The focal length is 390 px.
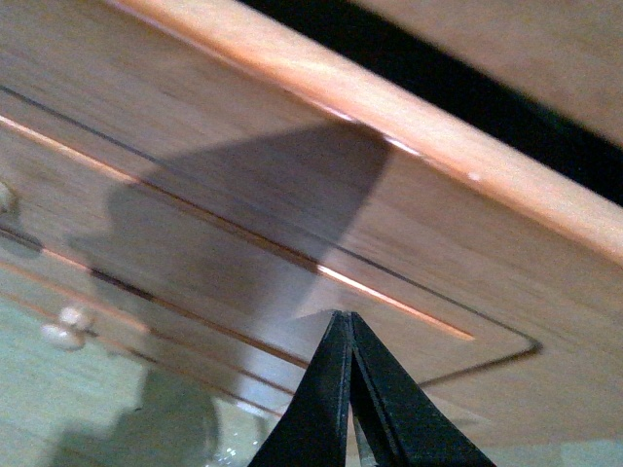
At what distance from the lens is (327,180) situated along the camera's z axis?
0.234 feet

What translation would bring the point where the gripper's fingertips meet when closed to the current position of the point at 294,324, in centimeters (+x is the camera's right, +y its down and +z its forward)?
(-1.3, 0.5, 2.4)

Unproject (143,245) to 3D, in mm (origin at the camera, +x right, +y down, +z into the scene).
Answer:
(-50, 2, 116)

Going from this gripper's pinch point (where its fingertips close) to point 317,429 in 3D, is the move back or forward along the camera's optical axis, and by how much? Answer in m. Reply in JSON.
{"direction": "back", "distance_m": 0.038}

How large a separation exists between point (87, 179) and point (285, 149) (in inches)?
2.29

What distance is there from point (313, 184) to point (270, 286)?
0.146 feet

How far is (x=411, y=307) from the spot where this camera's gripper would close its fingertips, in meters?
0.018

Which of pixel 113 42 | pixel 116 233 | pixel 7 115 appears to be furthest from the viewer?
pixel 116 233

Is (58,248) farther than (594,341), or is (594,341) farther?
(58,248)

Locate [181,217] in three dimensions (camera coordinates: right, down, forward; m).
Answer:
(-0.032, -0.005, 0.095)

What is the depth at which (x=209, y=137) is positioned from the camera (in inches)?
2.82

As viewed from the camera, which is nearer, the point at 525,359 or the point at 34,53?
the point at 34,53

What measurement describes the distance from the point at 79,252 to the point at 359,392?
0.379 feet

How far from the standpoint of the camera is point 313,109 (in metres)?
0.062

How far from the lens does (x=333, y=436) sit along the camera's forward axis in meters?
0.061

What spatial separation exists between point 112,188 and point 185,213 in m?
0.020

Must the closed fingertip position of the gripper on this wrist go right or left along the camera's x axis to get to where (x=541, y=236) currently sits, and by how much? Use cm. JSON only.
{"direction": "right", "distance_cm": 3.2}

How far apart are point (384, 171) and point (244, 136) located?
25 millimetres

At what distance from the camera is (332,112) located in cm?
6.1

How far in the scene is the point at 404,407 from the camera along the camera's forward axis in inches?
2.63

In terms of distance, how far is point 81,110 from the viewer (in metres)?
0.077

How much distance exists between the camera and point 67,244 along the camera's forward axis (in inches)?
5.40

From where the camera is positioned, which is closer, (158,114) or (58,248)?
(158,114)

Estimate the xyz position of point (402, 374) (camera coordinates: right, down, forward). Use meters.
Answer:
(0.018, 0.027, 0.075)

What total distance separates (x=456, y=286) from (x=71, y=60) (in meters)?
0.086

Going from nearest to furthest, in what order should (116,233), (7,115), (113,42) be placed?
(113,42), (7,115), (116,233)

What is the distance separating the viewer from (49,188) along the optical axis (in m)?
0.106
